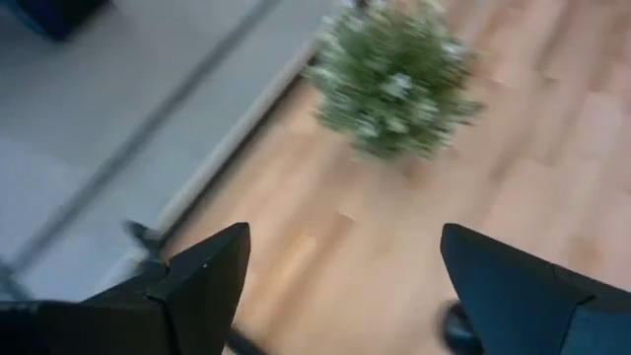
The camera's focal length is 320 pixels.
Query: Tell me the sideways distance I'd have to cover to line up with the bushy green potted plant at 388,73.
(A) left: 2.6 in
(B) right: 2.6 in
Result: B
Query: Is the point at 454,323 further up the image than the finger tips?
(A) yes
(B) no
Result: B
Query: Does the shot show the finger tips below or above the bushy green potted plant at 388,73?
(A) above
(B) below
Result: B
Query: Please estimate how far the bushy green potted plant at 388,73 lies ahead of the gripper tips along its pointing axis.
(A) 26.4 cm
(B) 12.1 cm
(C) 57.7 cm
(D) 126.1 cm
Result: A
